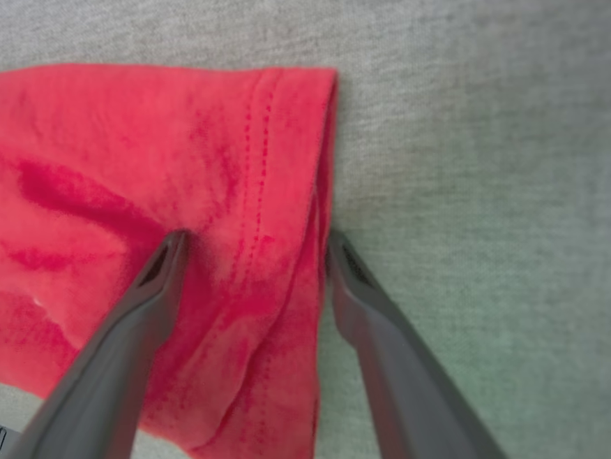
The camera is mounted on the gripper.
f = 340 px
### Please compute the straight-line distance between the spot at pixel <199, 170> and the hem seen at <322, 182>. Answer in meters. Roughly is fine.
0.03

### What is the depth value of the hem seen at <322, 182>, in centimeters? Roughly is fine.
9

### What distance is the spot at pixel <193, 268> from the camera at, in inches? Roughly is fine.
4

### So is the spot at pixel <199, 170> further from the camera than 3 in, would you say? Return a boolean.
true

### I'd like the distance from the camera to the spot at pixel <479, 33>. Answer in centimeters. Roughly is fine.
8

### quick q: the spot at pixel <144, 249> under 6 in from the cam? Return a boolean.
true

